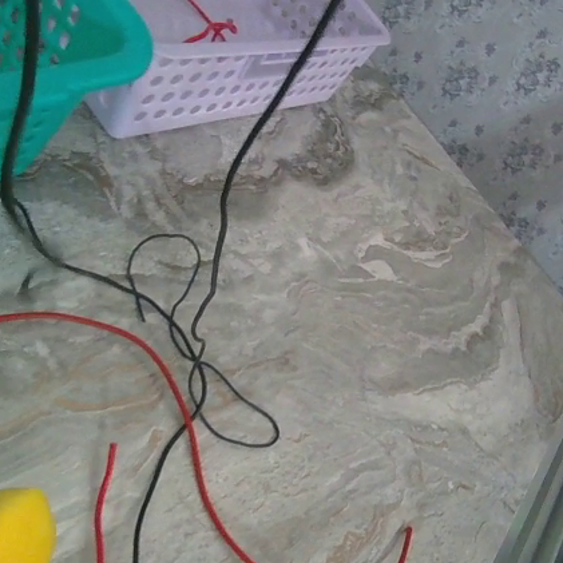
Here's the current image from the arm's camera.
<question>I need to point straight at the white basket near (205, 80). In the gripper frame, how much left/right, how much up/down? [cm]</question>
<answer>left 6.7 cm, then up 6.7 cm</answer>
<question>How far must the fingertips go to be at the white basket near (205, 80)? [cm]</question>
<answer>31.2 cm</answer>
